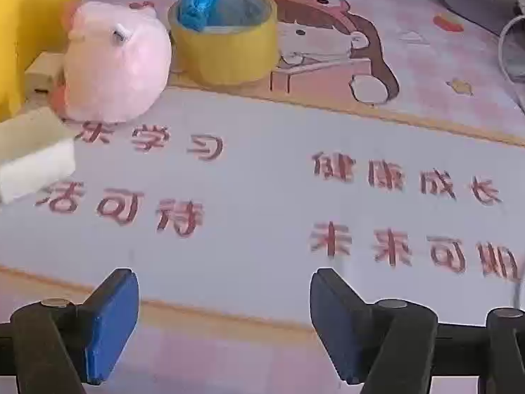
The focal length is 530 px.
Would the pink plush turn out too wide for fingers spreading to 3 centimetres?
yes

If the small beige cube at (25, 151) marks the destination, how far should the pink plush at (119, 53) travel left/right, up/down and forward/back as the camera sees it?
5.0 centimetres to the left, 5.9 centimetres down, 2.4 centimetres back

